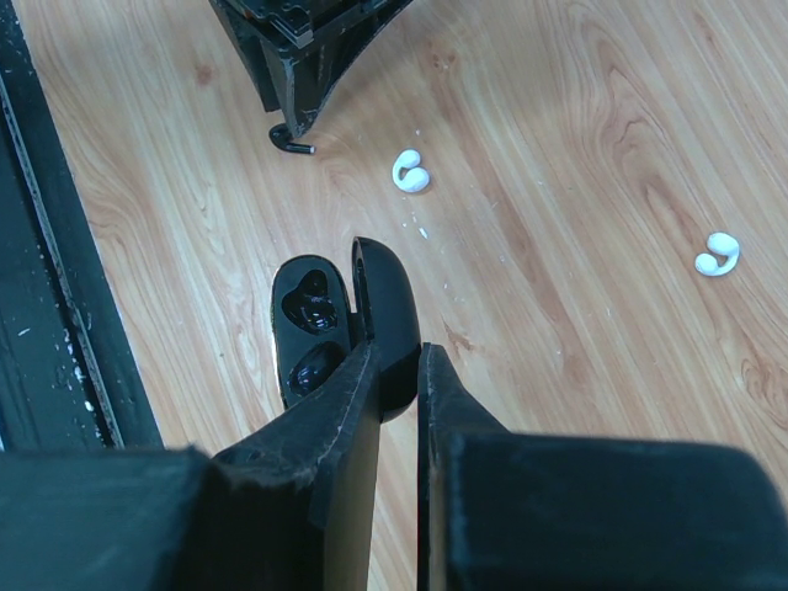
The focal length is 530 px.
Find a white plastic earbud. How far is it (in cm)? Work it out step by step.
Location: (414, 181)
Edge pixels: (400, 154), (417, 191)
Size in the image = √((417 − 400)² + (191 − 154)²) = 41 px
Physical size ≈ 2.8 cm
Depth = focal length × physical size / size in the image = 530 × 2.8 / 41 = 36.2 cm
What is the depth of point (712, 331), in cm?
32.7
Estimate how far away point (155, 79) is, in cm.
38.1
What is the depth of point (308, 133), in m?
0.366
